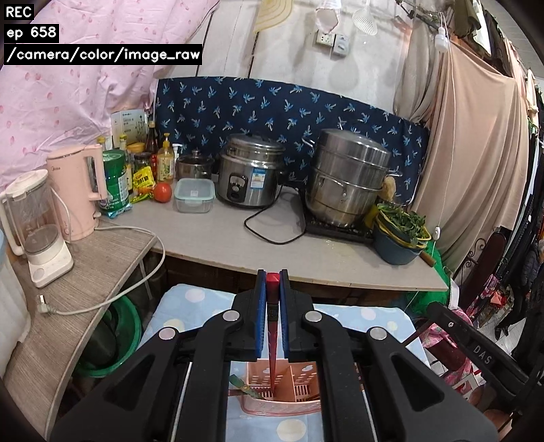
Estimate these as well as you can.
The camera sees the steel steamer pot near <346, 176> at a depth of 64.0 centimeters.
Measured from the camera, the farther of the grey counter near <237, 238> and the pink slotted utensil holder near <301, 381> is the grey counter.
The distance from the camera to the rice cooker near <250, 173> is 72.4 centimeters.
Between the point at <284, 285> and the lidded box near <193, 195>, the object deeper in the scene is the lidded box near <193, 195>.
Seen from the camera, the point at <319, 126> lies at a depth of 89.9 centimeters.
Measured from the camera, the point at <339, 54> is 80.3 centimeters away.
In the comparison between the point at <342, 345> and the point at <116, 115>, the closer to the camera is the point at <342, 345>.
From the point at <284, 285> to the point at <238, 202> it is 69.0 centimeters.
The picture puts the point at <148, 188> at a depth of 71.7 centimeters.
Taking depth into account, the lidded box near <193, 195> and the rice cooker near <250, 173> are 21.3 centimeters apart.
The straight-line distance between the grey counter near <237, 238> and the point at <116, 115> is 77.8 centimeters.
